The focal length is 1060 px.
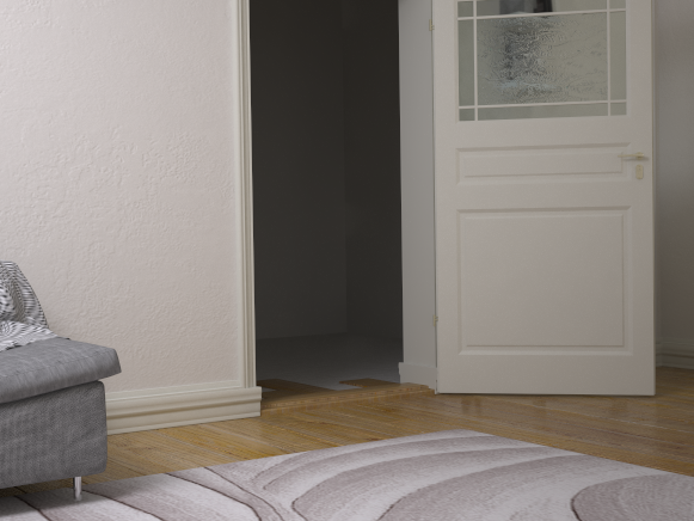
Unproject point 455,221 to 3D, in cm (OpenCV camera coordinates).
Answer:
(56, -20, 550)

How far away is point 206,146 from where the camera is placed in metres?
4.80

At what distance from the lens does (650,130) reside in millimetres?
5343

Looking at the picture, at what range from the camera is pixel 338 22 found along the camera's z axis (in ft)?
30.6

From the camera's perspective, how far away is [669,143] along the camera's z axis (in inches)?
259

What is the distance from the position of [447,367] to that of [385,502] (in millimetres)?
2282

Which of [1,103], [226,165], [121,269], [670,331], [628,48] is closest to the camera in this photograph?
[1,103]

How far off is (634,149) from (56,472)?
3.39m

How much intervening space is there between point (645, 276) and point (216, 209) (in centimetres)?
218

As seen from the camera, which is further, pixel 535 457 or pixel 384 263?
pixel 384 263

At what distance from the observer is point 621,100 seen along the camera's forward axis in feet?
17.6

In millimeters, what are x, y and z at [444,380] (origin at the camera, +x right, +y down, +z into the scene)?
(509, 625, 5532)

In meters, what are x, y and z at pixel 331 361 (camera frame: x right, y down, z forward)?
(-0.11, 0.69, 7.22)

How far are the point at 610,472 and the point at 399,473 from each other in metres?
0.73

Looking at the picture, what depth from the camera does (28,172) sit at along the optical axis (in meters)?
4.32

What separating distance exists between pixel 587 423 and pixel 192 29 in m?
2.48

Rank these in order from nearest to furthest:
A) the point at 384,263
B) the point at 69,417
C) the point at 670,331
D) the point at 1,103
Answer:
the point at 69,417
the point at 1,103
the point at 670,331
the point at 384,263

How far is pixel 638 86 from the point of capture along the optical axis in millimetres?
5348

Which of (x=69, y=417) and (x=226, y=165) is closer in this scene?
(x=69, y=417)

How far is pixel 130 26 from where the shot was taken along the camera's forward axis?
458 centimetres

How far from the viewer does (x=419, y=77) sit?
5642mm

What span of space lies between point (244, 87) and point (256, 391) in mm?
1413

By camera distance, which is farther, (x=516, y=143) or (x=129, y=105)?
(x=516, y=143)
